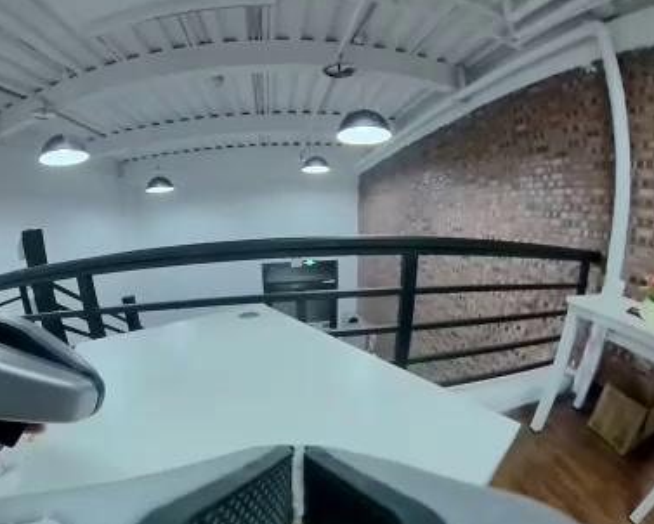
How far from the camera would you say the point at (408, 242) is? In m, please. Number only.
1.114
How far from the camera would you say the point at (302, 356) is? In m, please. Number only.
0.516
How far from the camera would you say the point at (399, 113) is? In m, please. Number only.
4.251
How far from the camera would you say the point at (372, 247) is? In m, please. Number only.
1.097
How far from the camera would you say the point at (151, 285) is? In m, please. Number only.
4.911
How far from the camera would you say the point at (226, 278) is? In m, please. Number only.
5.323
